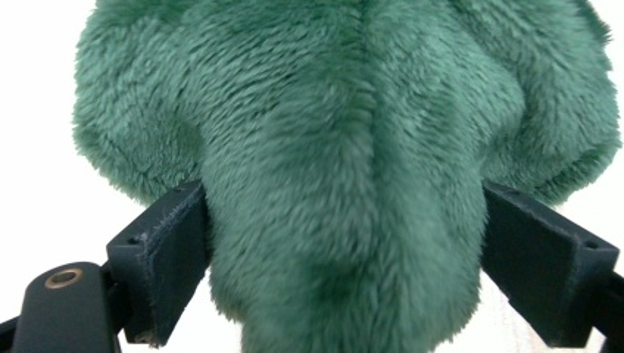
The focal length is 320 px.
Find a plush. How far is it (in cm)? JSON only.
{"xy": [346, 147], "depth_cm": 6.9}
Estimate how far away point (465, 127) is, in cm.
8.2
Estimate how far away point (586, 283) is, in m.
0.07
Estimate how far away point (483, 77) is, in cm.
8.7
